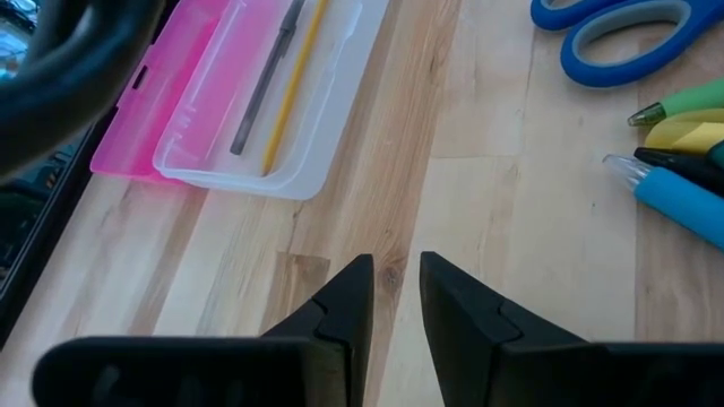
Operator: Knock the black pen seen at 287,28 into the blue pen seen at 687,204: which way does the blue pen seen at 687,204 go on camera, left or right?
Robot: right
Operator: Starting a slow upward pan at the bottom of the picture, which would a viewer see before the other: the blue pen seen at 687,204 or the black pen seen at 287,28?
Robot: the blue pen
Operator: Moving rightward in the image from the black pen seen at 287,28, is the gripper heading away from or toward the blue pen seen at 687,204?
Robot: toward
